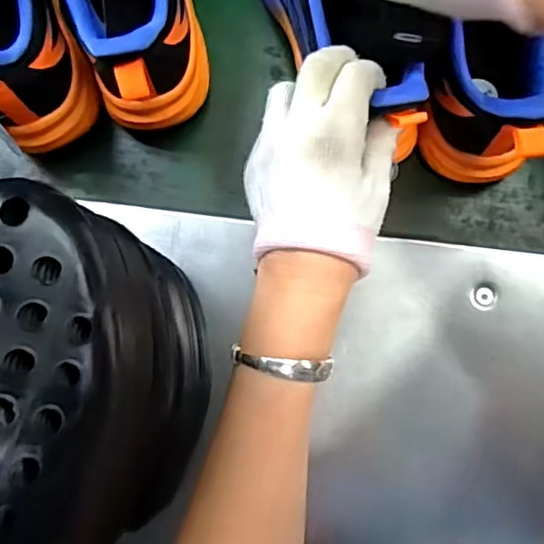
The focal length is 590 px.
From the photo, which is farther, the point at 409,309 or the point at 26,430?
the point at 409,309

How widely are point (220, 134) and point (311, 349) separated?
0.205 metres

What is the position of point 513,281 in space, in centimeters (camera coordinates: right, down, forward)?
(16.7, 0.7, 40.1)

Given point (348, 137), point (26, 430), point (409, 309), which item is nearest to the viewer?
point (26, 430)

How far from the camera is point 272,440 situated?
31.1cm

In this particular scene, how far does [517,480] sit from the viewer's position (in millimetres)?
394

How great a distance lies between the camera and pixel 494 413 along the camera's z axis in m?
0.399

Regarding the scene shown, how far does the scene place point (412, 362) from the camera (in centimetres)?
40.8

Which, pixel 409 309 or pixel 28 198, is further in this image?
pixel 409 309

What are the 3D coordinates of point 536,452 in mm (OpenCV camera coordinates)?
(176, 120, 392)

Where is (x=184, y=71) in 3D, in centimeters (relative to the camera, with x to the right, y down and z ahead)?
(-6.0, -14.0, 40.8)

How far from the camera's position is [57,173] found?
18.06 inches

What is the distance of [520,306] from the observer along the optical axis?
1.298ft

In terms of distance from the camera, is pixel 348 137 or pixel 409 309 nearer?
pixel 348 137

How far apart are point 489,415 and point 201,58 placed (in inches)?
12.67

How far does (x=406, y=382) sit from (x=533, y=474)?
100 mm

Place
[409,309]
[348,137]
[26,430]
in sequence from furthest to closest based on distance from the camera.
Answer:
1. [409,309]
2. [348,137]
3. [26,430]

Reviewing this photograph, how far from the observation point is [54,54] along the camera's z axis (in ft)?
1.263

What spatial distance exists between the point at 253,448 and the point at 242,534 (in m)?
0.042

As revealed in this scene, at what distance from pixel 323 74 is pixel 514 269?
200 mm

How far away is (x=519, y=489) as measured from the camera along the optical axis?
39.3 cm

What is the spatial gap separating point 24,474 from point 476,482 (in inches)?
11.92

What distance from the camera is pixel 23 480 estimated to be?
0.210 m
